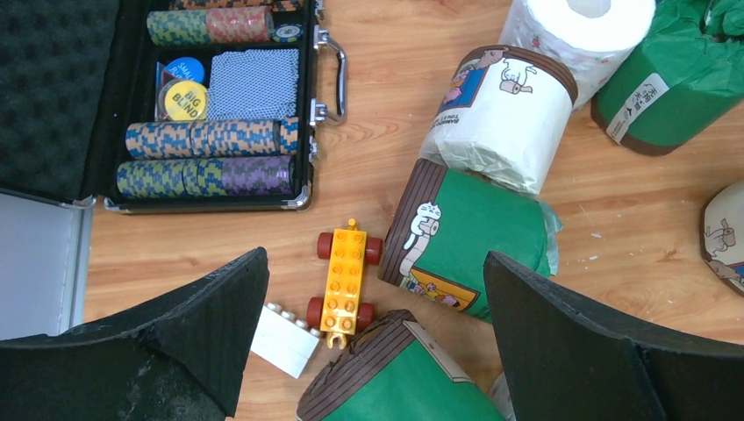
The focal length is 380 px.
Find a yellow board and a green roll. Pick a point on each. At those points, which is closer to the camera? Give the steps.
Yellow board: pixel (349, 239), depth ~ 36.2 cm
Green roll: pixel (673, 89), depth ~ 30.5 cm
Depths: 30.5 < 36.2
Answer: green roll
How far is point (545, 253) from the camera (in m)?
0.283
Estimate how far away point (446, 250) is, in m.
0.284
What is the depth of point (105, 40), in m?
0.414
